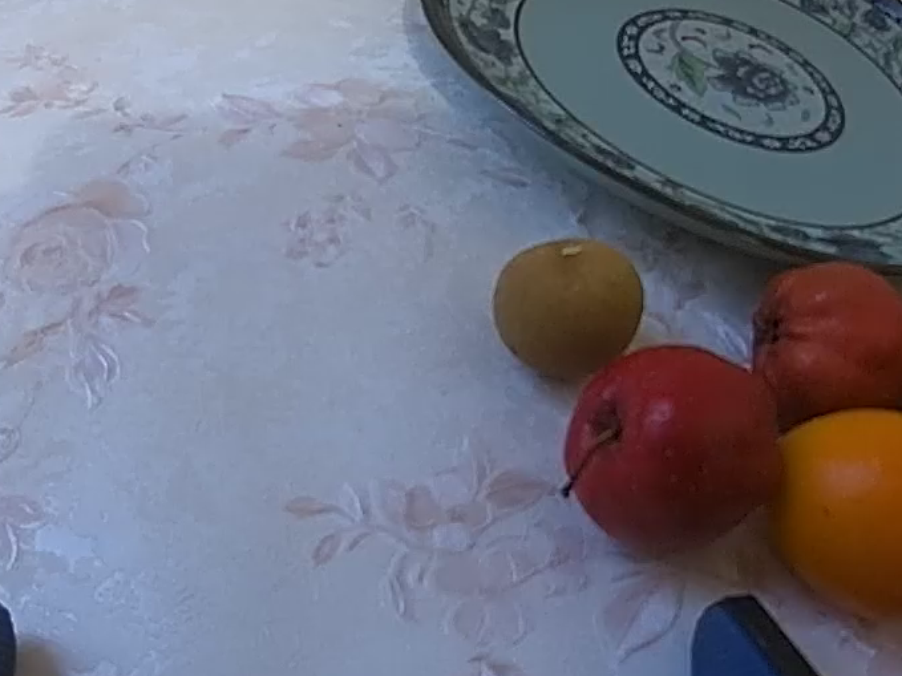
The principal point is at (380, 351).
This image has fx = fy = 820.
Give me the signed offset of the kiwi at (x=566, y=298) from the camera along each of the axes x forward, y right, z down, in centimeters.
(12.7, 3.5, -1.2)
